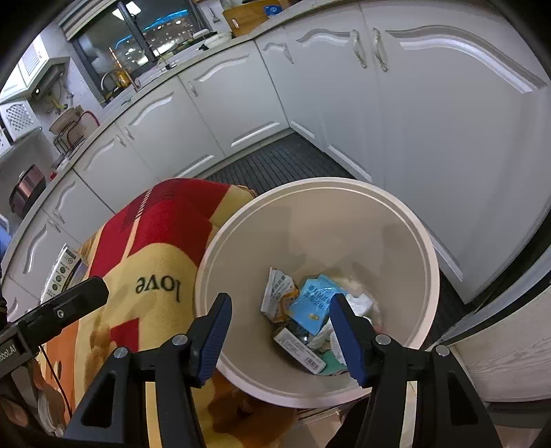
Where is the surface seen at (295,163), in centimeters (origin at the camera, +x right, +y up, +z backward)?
(9.4, 42.2, -104.4)

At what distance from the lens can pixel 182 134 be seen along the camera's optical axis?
1035 mm

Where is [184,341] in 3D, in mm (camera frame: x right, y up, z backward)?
(-36, -38, -72)

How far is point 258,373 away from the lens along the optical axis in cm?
19.3

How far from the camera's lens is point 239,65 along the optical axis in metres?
0.837

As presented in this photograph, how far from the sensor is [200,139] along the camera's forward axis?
1100 mm

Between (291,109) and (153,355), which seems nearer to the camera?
(153,355)

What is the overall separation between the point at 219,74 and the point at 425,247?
123.3 cm

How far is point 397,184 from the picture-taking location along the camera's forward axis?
529 mm

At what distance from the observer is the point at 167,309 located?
0.535ft

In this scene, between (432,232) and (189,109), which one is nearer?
(432,232)

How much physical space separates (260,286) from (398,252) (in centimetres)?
21.8

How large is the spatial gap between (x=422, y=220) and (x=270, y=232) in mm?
447

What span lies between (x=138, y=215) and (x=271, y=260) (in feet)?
0.714

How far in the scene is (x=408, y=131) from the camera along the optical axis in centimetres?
35.8

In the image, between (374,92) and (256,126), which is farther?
(256,126)

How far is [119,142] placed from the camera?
88.6cm
